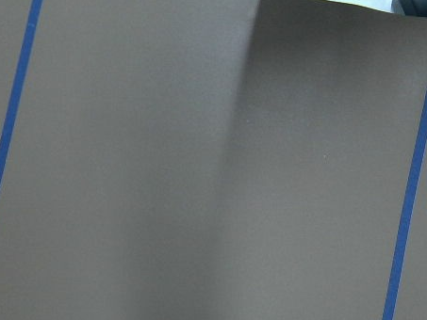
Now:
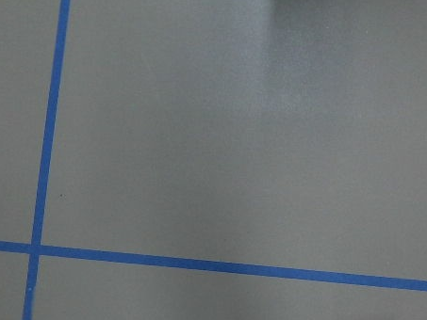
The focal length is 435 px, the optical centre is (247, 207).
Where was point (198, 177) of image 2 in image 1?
[138, 287]
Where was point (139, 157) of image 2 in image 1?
[79, 260]
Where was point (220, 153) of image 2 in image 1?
[163, 265]
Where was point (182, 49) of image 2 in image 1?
[135, 153]
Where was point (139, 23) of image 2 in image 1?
[94, 120]
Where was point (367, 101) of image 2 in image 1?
[317, 228]
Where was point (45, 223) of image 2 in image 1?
out of view
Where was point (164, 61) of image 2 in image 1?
[115, 163]
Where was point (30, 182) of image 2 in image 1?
out of view
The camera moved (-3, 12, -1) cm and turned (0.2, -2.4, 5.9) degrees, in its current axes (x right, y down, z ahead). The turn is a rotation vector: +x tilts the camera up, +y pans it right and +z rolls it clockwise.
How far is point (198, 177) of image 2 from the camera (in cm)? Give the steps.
Same point in image 1: (138, 287)
Lens distortion: small
With the camera's turn undone = (138, 287) rotated by (-0.2, 2.4, -5.9) degrees = (166, 298)
Disparity in y = 298 − 177 = 121 px
Pixels from centre = 298 − 207 = 91 px
Depth = (focal length × move down − pixels from centre × move ahead) ÷ disparity = (435 × 12 − 91 × (-1)) ÷ 121 = (5220 − (-91)) ÷ 121 = 5311 ÷ 121 = 43.9 cm
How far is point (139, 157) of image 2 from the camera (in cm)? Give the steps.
Same point in image 1: (79, 260)
Lens distortion: small
With the camera's turn undone = (79, 260) rotated by (-0.2, 2.4, -5.9) degrees = (106, 277)
Disparity in y = 277 − 157 = 120 px
Pixels from centre = 277 − 207 = 70 px
Depth = (focal length × move down − pixels from centre × move ahead) ÷ disparity = (435 × 12 − 70 × (-1)) ÷ 120 = (5220 − (-70)) ÷ 120 = 5290 ÷ 120 = 44.1 cm
